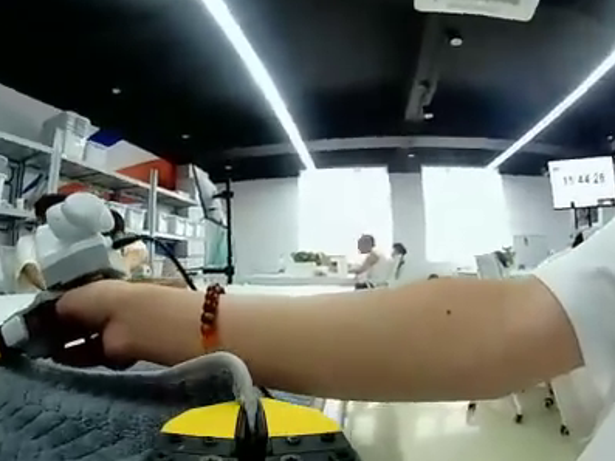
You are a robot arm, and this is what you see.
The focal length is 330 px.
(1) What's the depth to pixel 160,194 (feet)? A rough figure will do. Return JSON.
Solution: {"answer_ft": 12}
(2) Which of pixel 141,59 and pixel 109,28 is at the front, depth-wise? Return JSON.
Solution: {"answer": "pixel 109,28"}
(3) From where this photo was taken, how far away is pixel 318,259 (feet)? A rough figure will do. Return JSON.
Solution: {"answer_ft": 13}
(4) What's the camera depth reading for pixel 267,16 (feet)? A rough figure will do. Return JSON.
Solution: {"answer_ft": 8}
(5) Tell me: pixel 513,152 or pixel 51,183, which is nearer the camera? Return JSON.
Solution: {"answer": "pixel 51,183"}
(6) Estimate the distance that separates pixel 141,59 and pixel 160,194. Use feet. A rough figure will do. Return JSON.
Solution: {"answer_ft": 6}
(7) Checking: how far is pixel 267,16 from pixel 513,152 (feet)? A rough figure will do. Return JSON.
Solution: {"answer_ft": 16}
